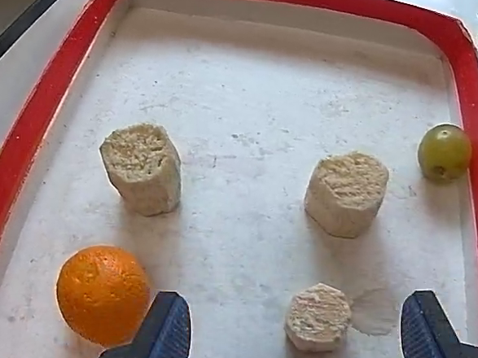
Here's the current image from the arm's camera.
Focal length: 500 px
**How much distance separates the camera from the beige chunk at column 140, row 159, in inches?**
7.2 in from the camera.

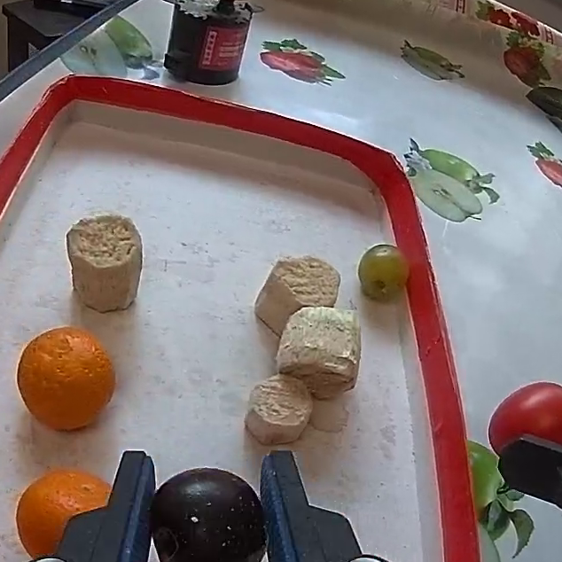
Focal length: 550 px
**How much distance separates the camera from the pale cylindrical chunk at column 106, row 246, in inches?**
8.1 in from the camera.

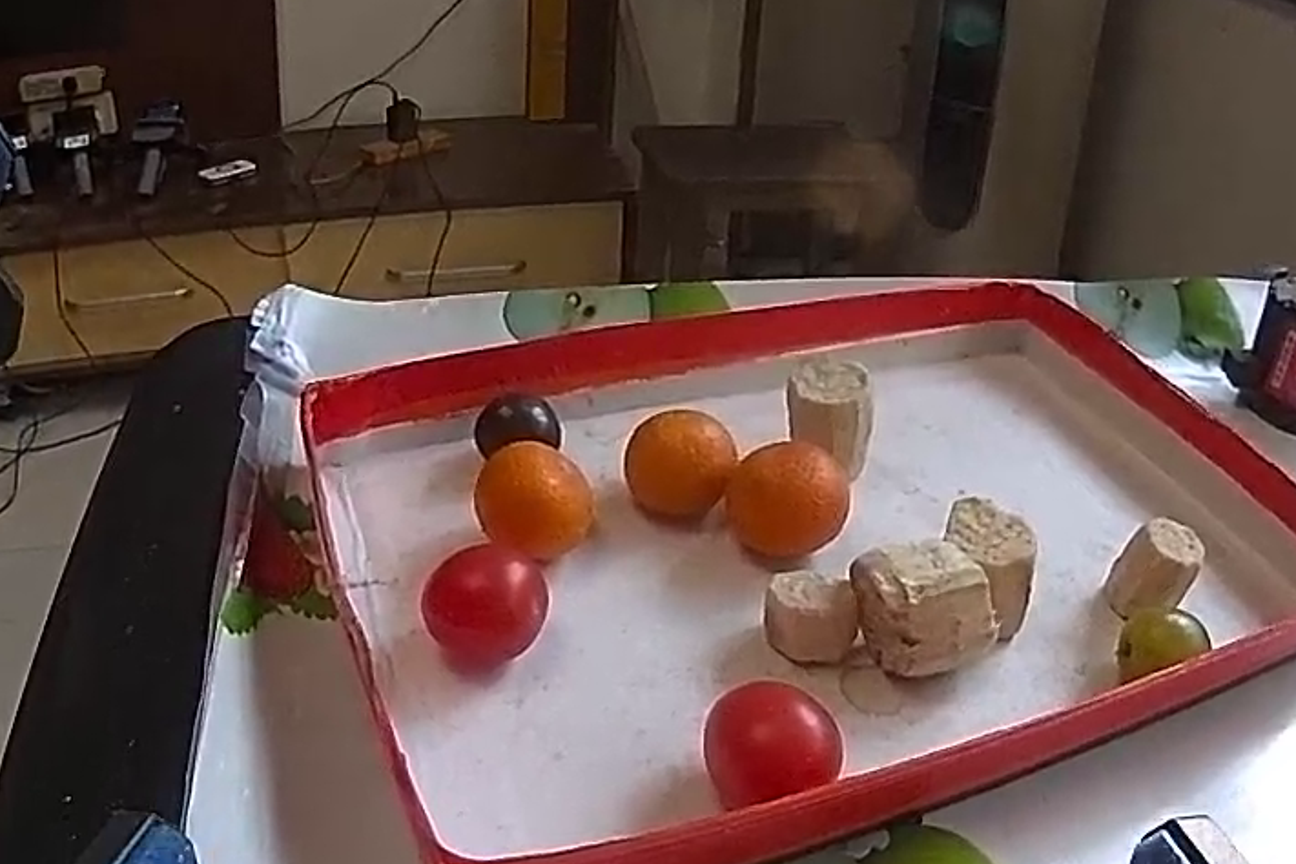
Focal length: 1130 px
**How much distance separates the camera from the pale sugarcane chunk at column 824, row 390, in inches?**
14.2 in from the camera.

